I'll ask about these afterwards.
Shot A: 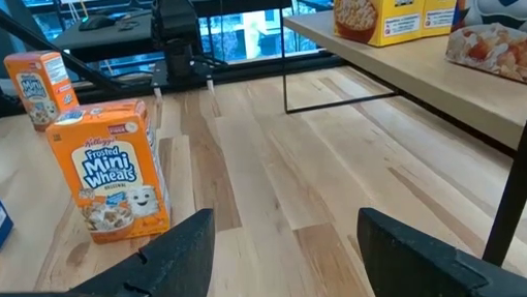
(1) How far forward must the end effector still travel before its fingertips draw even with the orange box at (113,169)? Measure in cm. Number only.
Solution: 16.8
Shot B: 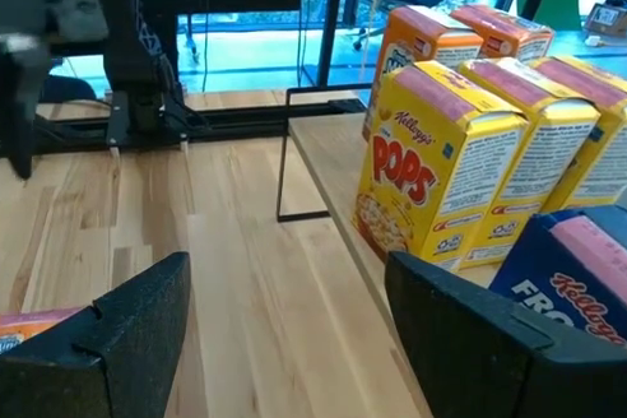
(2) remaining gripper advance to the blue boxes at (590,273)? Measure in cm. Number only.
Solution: 1.7
